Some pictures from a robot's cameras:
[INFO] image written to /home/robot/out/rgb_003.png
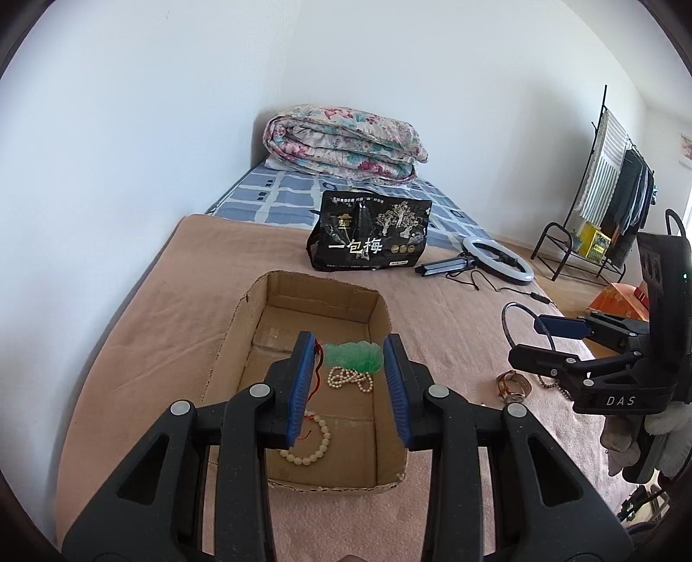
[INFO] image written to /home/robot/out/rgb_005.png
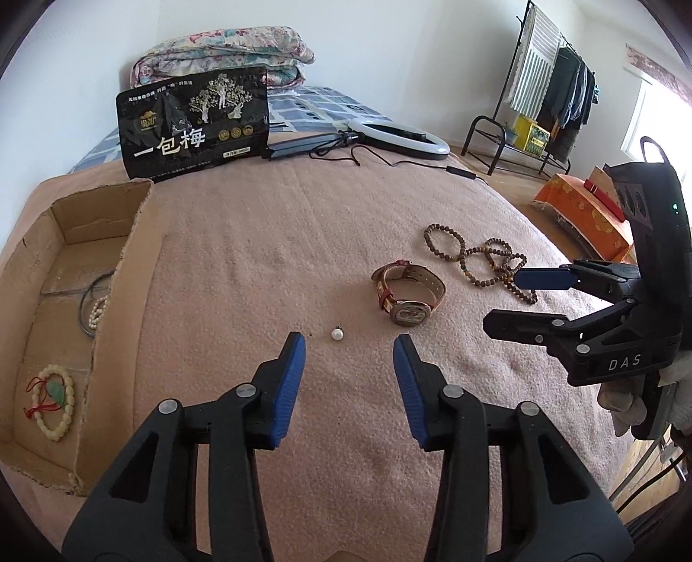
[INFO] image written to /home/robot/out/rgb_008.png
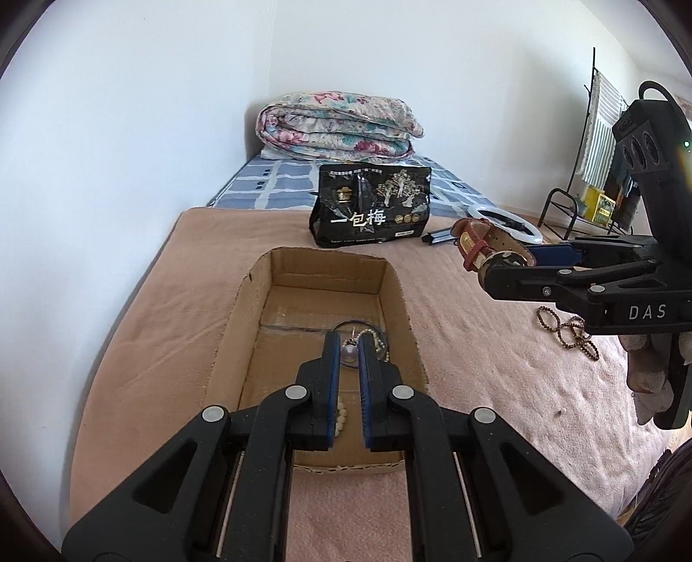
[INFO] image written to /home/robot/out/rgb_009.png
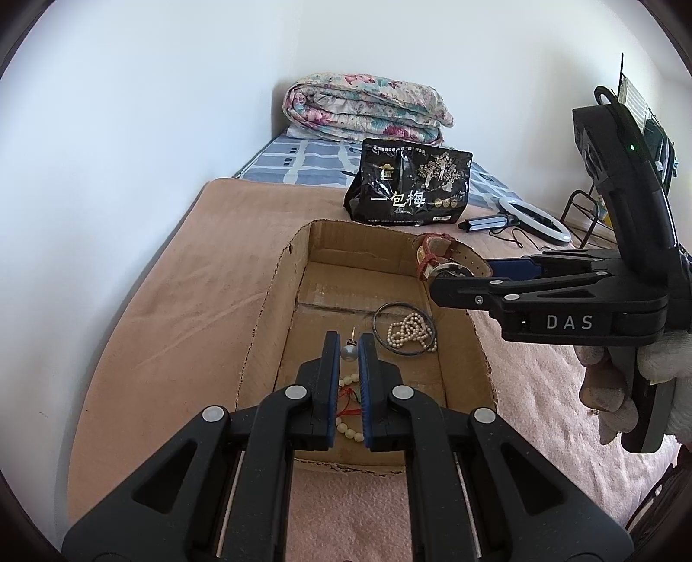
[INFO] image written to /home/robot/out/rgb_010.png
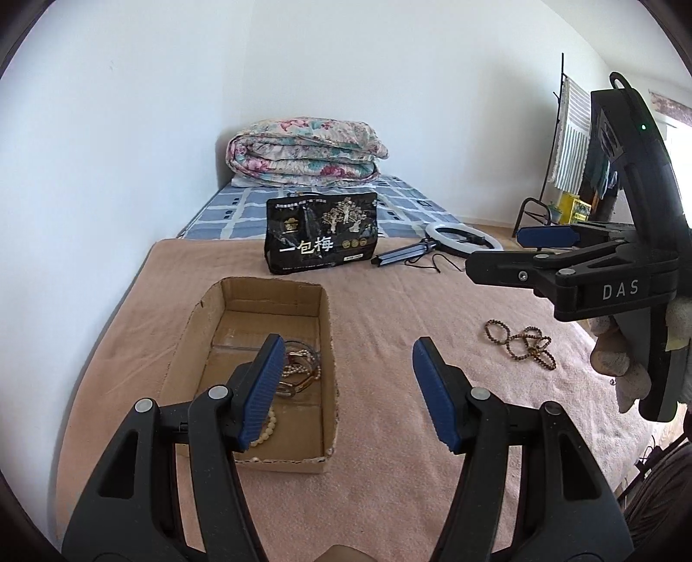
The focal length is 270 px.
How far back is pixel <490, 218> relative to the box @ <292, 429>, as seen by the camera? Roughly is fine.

The depth gap between the box @ <292, 429> and the farther pixel <490, 218> is 71 inches.

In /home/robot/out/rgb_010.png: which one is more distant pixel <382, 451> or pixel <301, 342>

Of the two, pixel <382, 451> and pixel <301, 342>, the farther is pixel <301, 342>.

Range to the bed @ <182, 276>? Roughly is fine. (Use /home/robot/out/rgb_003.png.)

The image puts the bed @ <182, 276> at a depth of 15 inches.

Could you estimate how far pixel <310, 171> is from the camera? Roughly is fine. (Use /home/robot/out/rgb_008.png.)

From the lens, pixel <310, 171> is about 37 inches away.

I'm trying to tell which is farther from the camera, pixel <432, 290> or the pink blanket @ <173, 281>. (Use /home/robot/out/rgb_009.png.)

As for pixel <432, 290> and the pink blanket @ <173, 281>, the farther away is the pink blanket @ <173, 281>.

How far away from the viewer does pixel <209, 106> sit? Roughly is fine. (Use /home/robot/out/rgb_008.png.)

The depth at pixel <209, 106> is 22 inches.

